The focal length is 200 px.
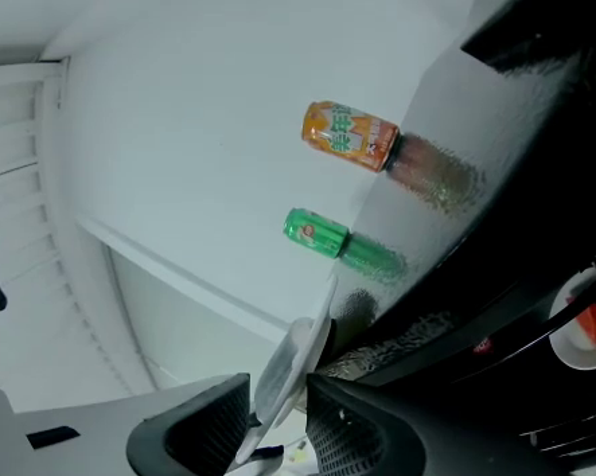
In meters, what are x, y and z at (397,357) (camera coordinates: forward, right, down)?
(0.070, 0.041, 0.046)

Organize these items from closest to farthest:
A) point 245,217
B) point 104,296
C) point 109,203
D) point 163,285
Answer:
1. point 245,217
2. point 109,203
3. point 163,285
4. point 104,296

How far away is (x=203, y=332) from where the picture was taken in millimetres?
1042

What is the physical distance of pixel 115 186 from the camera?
0.69m

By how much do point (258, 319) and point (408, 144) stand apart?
2.098 feet

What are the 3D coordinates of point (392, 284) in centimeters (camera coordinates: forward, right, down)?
(7.4, 3.6, 1.7)

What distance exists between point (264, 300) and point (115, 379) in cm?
293.4

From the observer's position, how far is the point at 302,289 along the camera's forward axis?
0.58 m

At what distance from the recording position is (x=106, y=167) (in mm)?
671

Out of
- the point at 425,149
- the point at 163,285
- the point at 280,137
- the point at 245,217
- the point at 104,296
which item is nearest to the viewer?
the point at 425,149

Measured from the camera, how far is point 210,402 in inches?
2.18

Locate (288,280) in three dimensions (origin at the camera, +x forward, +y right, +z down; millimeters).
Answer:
(584, -26, 122)

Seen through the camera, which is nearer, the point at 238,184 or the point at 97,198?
the point at 238,184

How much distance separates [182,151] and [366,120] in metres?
0.54

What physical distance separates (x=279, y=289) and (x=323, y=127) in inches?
18.69

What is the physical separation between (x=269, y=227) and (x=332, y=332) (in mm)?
444

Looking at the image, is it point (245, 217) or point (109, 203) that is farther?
point (109, 203)

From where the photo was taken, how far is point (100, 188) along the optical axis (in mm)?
732

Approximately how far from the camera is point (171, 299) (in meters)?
1.04

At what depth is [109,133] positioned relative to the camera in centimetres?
60.4

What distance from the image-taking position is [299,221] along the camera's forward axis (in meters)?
0.36

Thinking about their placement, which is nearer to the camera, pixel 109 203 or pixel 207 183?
pixel 207 183
